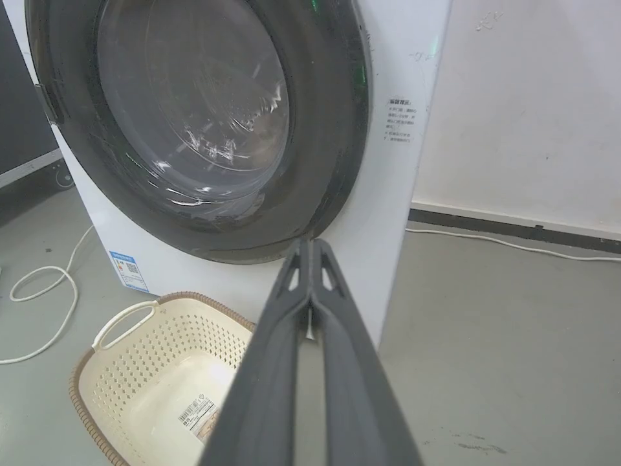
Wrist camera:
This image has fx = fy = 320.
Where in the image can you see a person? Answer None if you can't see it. None
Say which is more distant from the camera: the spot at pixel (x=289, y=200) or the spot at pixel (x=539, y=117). spot at pixel (x=539, y=117)
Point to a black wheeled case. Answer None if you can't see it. None
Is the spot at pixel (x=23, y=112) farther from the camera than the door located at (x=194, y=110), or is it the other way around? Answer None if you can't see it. spot at pixel (x=23, y=112)
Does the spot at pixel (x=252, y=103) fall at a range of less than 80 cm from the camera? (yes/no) yes
